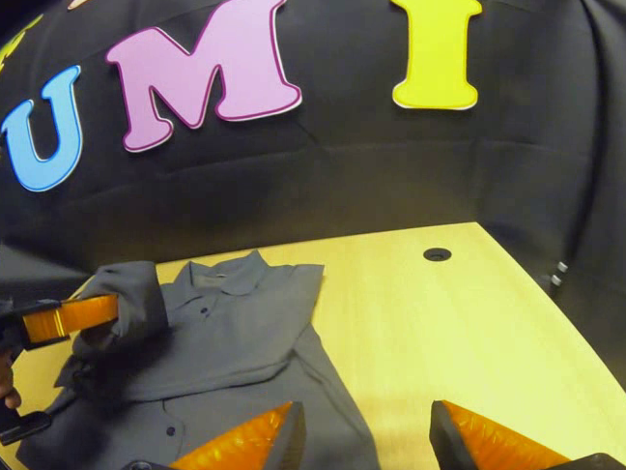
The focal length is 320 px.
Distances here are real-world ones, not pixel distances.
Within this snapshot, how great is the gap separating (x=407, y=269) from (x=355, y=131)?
0.959ft

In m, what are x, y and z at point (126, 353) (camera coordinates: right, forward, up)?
(-0.292, 0.375, -0.184)

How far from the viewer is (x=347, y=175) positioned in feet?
1.919

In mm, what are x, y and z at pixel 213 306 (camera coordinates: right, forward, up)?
(-177, 513, -134)

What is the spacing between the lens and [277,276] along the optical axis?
0.550 m

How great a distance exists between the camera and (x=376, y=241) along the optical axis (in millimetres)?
628

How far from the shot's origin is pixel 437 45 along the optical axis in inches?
16.09

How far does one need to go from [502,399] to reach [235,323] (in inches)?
14.48

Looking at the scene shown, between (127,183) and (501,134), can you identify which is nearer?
(501,134)

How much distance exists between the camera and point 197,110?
1.609 feet

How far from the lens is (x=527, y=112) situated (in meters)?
0.462

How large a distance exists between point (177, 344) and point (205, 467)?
1.242ft

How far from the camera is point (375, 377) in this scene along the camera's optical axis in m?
0.298

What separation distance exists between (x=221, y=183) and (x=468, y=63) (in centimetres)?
52.3

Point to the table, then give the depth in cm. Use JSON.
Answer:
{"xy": [476, 345], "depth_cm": 30.2}

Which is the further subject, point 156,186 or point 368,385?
point 156,186

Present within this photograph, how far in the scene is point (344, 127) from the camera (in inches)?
20.51
